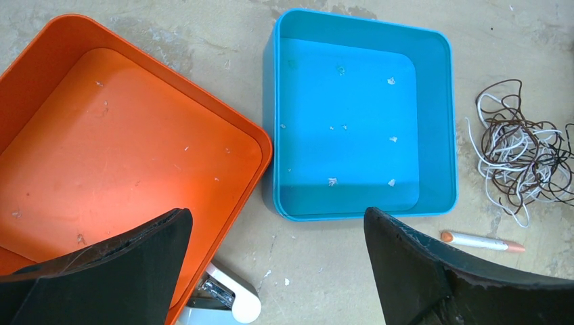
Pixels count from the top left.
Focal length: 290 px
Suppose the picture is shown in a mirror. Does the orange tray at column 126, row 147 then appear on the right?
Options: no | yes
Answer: yes
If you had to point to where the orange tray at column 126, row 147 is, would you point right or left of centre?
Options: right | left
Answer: left
